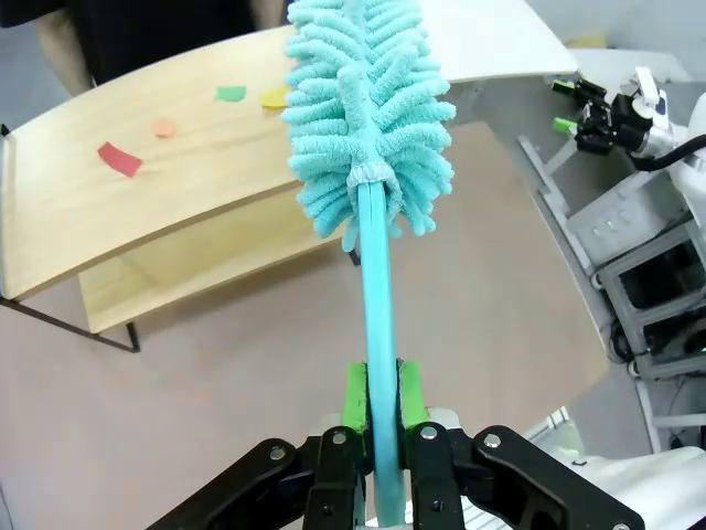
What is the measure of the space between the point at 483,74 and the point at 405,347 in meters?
0.69

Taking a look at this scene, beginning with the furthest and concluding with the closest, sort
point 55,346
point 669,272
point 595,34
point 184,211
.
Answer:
point 595,34
point 669,272
point 55,346
point 184,211

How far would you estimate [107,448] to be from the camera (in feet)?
1.70

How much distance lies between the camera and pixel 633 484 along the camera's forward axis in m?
0.43

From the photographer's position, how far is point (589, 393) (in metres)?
1.62

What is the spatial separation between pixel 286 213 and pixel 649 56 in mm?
2327

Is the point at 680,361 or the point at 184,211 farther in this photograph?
the point at 680,361

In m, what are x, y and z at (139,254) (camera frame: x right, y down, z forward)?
(-0.278, -0.022, 0.463)

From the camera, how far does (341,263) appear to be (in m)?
0.67

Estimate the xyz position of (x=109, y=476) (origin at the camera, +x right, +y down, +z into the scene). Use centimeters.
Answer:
(-40.1, 33.3, 50.3)

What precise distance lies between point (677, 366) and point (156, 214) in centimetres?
202.2

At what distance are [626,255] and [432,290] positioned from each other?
57.01 inches

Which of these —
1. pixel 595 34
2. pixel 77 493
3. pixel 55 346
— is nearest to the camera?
pixel 77 493

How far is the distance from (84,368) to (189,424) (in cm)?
20.9

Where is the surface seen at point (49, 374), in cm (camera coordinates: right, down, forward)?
(-53.1, 17.8, 53.0)

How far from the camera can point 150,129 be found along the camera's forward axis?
1.053 ft

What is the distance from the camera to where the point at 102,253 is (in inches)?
11.08

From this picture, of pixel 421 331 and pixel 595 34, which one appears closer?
pixel 421 331

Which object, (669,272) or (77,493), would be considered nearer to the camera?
(77,493)

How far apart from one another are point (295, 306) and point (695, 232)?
4.894 ft

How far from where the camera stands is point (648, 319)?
1.50 meters

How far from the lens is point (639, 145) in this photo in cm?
49.0

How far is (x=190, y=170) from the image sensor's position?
314 millimetres
